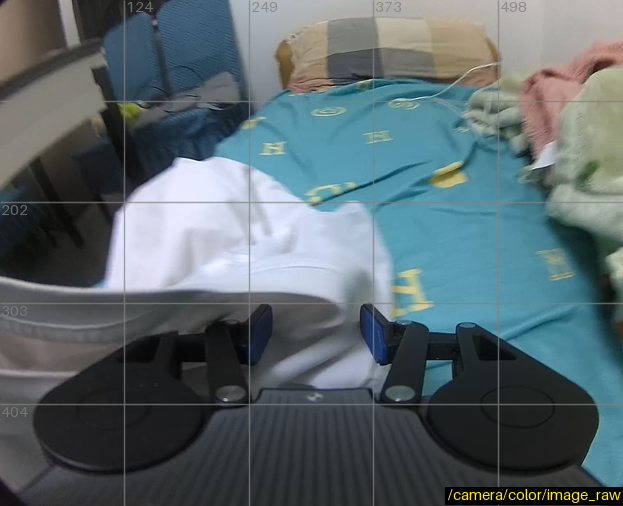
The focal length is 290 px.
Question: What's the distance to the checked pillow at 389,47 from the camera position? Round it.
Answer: I'd say 72 cm.

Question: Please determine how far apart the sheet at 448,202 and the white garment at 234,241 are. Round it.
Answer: They're about 25 cm apart.

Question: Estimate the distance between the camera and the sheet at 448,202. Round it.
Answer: Close to 33 cm.

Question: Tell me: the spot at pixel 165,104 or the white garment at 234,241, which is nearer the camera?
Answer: Closer: the white garment at 234,241

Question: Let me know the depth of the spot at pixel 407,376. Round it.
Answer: Close to 6 cm.

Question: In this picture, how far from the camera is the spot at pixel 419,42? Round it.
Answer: 71 cm, roughly.

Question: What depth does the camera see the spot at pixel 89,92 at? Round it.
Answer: I'd estimate 47 cm.

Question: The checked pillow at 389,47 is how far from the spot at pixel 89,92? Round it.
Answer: About 85 cm, straight-line.

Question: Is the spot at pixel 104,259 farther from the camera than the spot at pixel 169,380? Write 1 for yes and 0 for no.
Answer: 1

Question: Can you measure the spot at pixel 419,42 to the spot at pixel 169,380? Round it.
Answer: Around 100 cm, point to point.

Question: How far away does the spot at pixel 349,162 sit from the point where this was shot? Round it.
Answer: It's roughly 43 cm from the lens.

